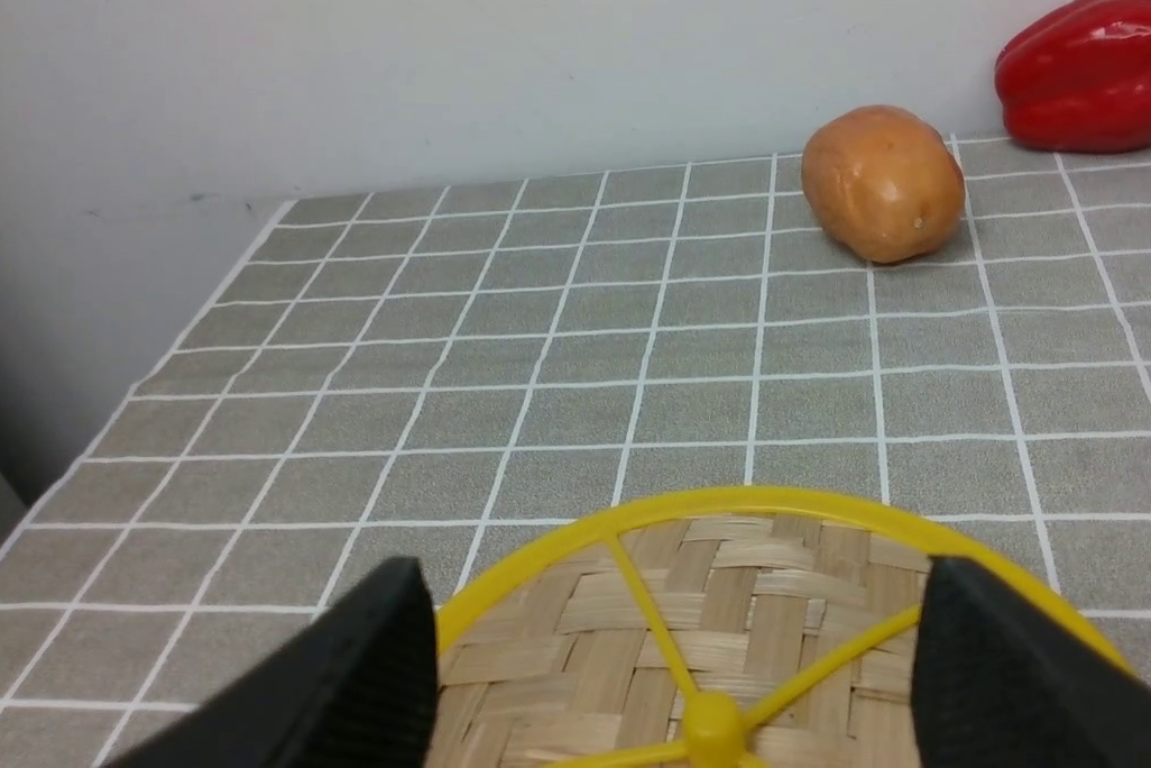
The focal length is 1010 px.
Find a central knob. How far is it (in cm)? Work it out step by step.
Pixel: (711, 724)
Edges: (683, 729), (745, 729)
Size in pixels = 745 - 683 = 62 px
Real size ~ 1.4 cm
Distance = focal length * real size / size in pixels = 1010 * 1.4 / 62 = 22.8 cm
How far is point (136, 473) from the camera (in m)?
0.44
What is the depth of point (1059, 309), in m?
0.43
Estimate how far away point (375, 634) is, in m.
0.10
